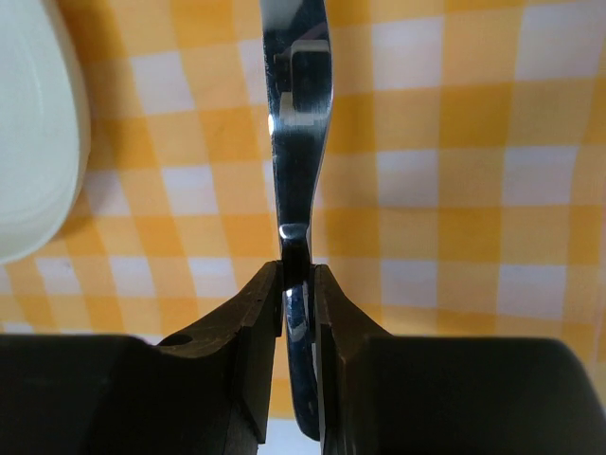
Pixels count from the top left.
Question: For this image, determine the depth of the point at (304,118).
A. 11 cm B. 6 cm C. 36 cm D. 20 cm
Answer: A

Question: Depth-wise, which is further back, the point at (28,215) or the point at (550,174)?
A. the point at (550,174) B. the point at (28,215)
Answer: B

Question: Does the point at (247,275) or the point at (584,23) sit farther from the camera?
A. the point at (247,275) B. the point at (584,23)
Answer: A

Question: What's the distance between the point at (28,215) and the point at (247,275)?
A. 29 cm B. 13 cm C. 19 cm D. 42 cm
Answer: B

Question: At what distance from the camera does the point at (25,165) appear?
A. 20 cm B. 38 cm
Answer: A

